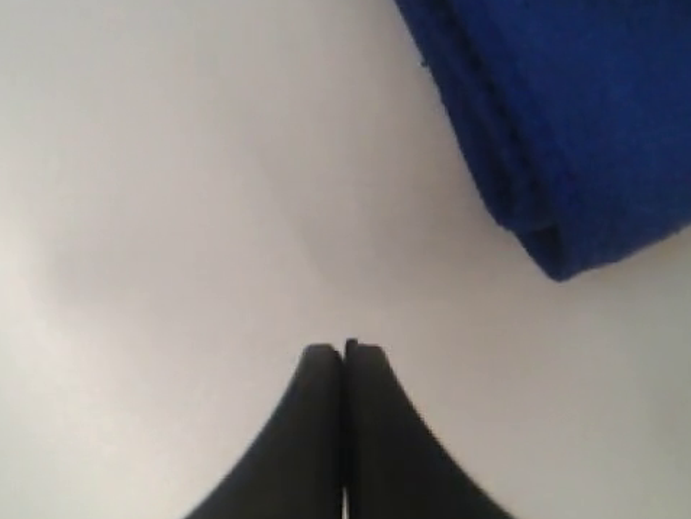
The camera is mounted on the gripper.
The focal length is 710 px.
- Which one is farther, camera-wise: the point at (417, 52) or the point at (399, 402)?
- the point at (417, 52)
- Which one is farther, camera-wise: the point at (572, 458) or the point at (106, 77)?
- the point at (572, 458)
- Determine the distance from the point at (625, 318) to the point at (399, 402).
- about 9.3 centimeters
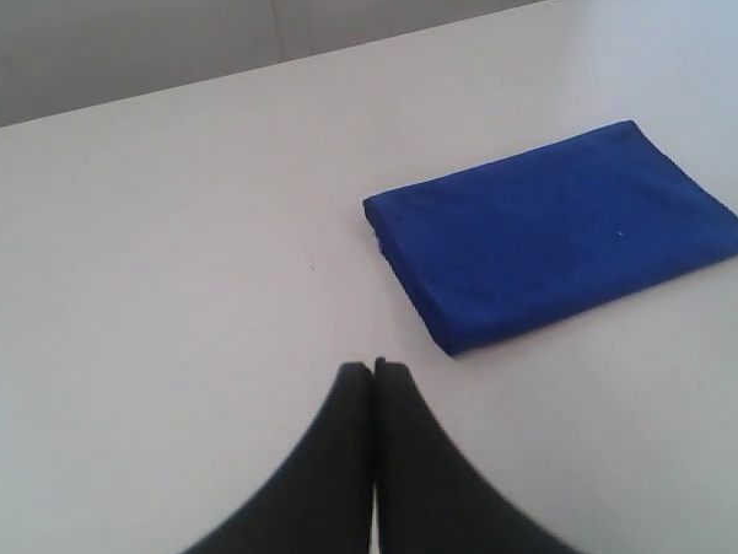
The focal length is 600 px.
- Which one is farther, camera-wise: the point at (312, 64) or the point at (373, 211)?
- the point at (312, 64)
- Which one is farther, camera-wise: the point at (32, 539) or the point at (21, 361)?
- the point at (21, 361)
- Determine the distance from the point at (312, 64) to the point at (582, 230).
- about 41.0 centimeters
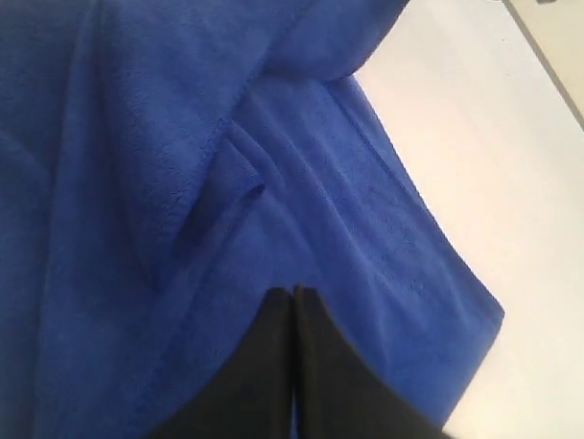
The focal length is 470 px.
- Which one is farther, camera-wise: the point at (478, 405) or the point at (39, 79)?
- the point at (478, 405)
- Which one is farther, camera-wise: the point at (346, 352) or the point at (577, 365)?
- the point at (577, 365)
- Determine the distance from the point at (478, 405) to the point at (577, 365).
- about 12.5 centimeters
